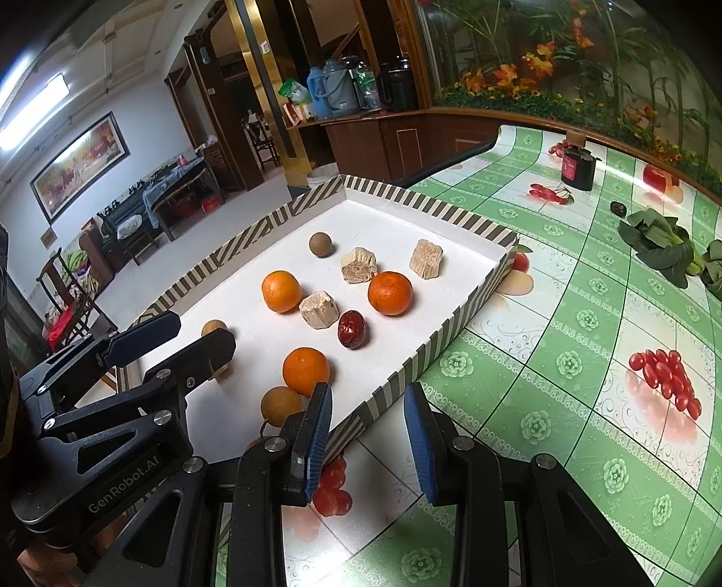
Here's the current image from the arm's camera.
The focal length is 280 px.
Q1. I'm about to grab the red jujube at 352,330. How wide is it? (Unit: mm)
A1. 19mm

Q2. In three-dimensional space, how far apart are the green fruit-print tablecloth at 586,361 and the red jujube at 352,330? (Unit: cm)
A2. 16.9cm

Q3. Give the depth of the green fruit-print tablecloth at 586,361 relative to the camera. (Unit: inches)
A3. 5.8in

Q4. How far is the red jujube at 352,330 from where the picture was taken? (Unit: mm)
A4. 185mm

